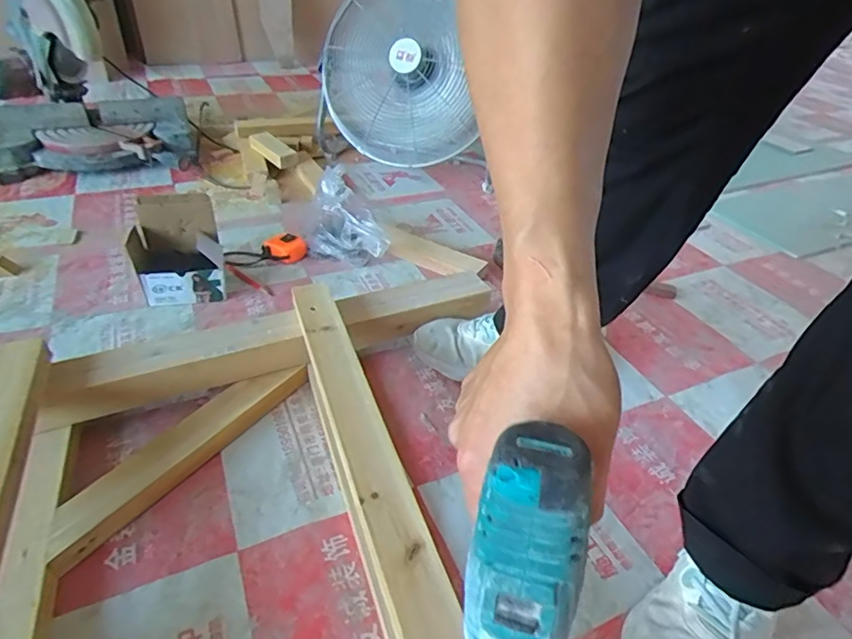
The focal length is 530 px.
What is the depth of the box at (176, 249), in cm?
90.2
